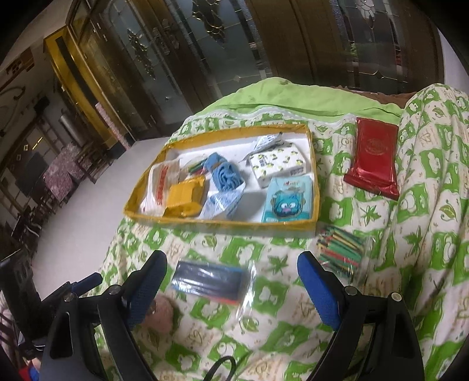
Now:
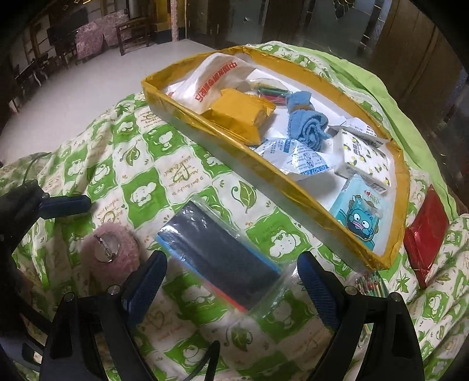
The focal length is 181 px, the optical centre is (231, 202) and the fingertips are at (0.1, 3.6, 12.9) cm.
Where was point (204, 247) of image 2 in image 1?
[196, 279]
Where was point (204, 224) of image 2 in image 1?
[190, 268]
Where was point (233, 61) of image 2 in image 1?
[164, 165]
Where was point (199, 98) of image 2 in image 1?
[159, 203]
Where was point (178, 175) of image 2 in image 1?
[172, 252]
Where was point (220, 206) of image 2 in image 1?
[200, 255]
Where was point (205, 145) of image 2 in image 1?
[178, 227]
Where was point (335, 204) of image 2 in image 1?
[264, 209]
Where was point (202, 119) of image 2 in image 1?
[166, 217]
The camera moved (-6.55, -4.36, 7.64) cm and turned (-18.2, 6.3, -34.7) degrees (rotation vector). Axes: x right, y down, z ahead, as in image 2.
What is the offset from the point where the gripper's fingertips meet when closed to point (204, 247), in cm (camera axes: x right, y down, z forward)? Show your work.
Same point in image 1: (196, 279)
Lens distortion: small
Corrected for the turn = (196, 279) rotated by (18.2, -6.3, 34.7) degrees = (158, 184)
Shift in y = 184 − 247 = -63 px
Pixels from centre = 184 − 202 = -18 px
Depth = (focal length × move down − pixels from centre × move ahead) ÷ shift = (181 × (-4.36) − (-18) × 7.64) ÷ (-63) = (-789.16 − (-137.52)) ÷ (-63) = -651.64 ÷ (-63) = 10.3 cm
Right of the camera ≈ -1.6 cm
Down from the camera ≈ 2.7 cm
From the fingertips = (right, down, depth) − fingertips = (-1.6, 2.7, 10.3) − (0.1, 3.6, 12.9) = (-1.7, -0.9, -2.6) cm
Is that point where the fingertips would close? maybe
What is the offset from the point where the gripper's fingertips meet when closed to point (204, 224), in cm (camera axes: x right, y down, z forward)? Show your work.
Same point in image 1: (190, 268)
Lens distortion: small
Corrected for the turn = (190, 268) rotated by (18.2, -6.3, 34.7) degrees = (158, 172)
Shift in y = 172 − 224 = -52 px
Pixels from centre = 172 − 202 = -30 px
Depth = (focal length × move down − pixels from centre × move ahead) ÷ shift = (181 × (-4.36) − (-30) × 7.64) ÷ (-52) = (-789.16 − (-229.2)) ÷ (-52) = -559.96 ÷ (-52) = 10.8 cm
Right of the camera = (x − centre x) × depth ÷ focal length = (204 − 231) × 10.8 ÷ 181 = -1.6 cm
Down from the camera = (y − centre y) × depth ÷ focal length = (224 − 202) × 10.8 ÷ 181 = 1.3 cm
From the fingertips = (right, down, depth) − fingertips = (-1.6, 1.3, 10.8) − (0.1, 3.6, 12.9) = (-1.7, -2.3, -2.1) cm
Is that point where the fingertips would close? no
